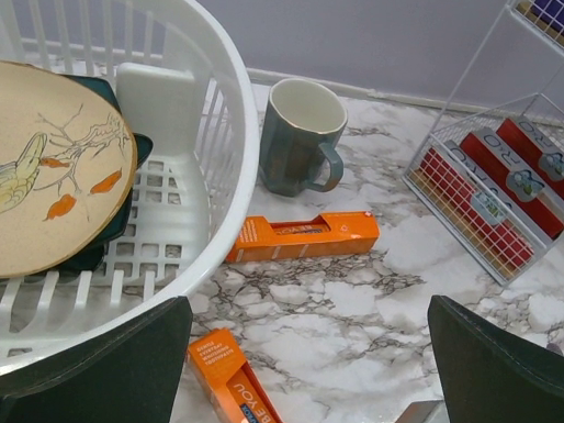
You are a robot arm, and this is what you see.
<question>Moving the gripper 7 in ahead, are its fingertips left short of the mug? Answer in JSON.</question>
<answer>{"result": true}</answer>
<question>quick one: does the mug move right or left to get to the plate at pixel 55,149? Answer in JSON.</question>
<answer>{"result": "left"}</answer>
